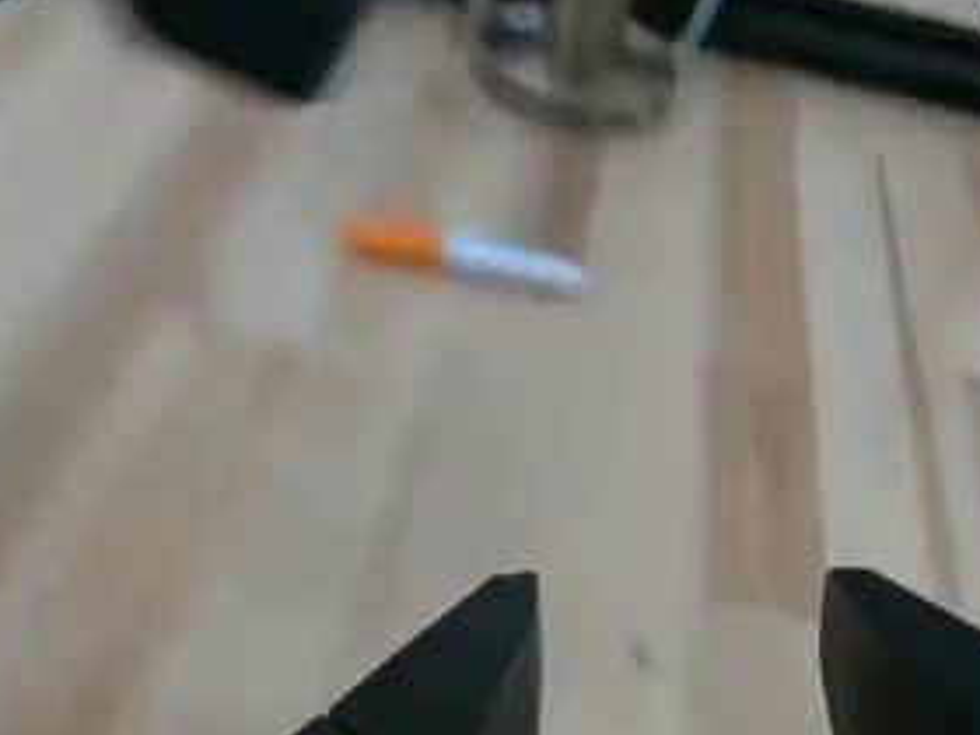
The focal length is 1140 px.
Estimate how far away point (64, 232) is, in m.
0.388
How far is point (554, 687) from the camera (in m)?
0.296
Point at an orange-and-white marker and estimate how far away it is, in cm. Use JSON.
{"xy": [407, 243], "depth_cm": 41.4}
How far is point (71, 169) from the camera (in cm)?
41.5
